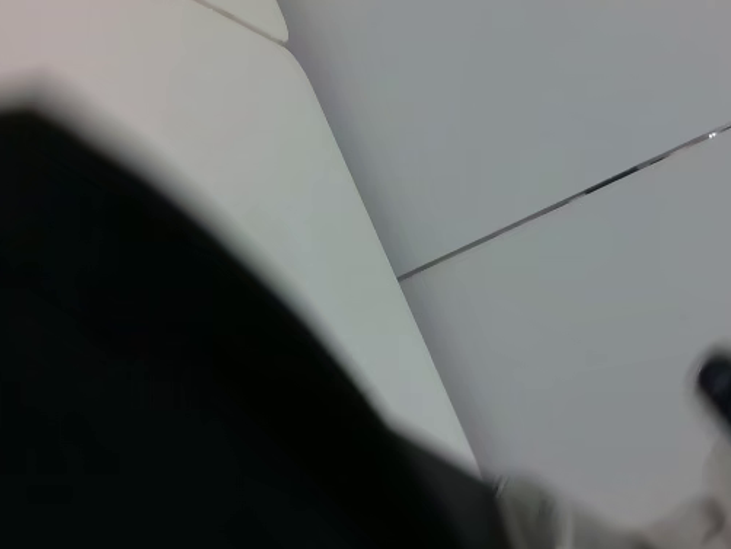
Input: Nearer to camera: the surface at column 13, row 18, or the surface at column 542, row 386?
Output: The surface at column 13, row 18 is nearer.
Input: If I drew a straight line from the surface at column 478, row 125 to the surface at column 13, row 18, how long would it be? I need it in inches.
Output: Straight line: 13.4in.
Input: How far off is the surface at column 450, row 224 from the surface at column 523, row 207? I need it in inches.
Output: Roughly 2.1in in a straight line.
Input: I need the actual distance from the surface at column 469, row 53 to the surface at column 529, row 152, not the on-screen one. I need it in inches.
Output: About 3.2in, straight-line.
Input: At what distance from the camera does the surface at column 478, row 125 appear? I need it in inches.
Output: Depth: 24.2in.
